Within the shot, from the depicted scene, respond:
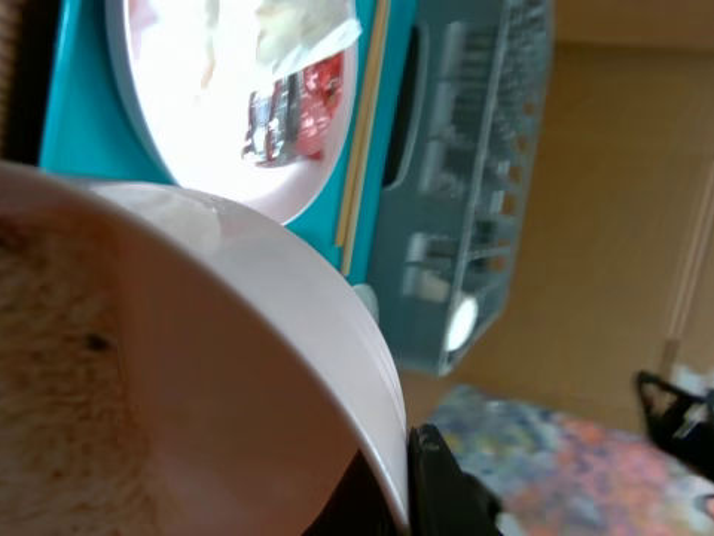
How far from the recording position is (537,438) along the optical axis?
3.403 feet

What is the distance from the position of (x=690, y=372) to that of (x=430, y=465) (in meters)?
1.075

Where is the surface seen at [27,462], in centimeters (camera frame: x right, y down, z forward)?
(-7.9, 4.7, 12.4)

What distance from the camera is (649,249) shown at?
0.926 meters

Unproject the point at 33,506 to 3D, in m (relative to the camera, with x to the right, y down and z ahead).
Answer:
(-0.078, 0.058, 0.124)

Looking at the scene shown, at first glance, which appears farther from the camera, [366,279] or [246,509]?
[366,279]

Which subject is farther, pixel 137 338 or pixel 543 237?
pixel 543 237

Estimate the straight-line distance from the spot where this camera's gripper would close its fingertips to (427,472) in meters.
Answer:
0.027

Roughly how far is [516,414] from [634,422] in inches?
9.51

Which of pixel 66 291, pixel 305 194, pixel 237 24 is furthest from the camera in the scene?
pixel 305 194

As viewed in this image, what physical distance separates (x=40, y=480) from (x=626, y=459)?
1.122m

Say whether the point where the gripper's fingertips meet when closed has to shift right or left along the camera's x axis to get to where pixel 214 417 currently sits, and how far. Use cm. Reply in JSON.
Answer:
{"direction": "left", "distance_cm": 4.4}

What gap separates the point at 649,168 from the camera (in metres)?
0.918

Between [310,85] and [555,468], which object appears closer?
[310,85]

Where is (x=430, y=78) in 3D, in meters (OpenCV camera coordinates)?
(0.066, -0.169, 0.427)

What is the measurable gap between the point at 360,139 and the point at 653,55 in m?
0.831

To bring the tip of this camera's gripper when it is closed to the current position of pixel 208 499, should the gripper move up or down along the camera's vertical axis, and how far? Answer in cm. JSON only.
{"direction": "down", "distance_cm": 2.7}

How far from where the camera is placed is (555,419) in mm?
1021

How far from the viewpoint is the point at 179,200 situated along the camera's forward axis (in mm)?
89

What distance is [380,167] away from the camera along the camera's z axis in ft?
1.441

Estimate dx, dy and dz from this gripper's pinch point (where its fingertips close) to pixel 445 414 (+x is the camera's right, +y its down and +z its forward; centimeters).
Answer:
(20.2, 31.1, 102.8)

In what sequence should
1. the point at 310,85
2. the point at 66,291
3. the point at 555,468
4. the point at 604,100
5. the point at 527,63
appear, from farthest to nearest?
the point at 555,468
the point at 604,100
the point at 527,63
the point at 310,85
the point at 66,291

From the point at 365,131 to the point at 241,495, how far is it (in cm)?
33.4

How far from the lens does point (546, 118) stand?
99.7 cm

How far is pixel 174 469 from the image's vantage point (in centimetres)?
13.3

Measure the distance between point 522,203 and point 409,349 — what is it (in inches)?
20.96

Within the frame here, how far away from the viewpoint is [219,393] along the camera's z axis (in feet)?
0.407
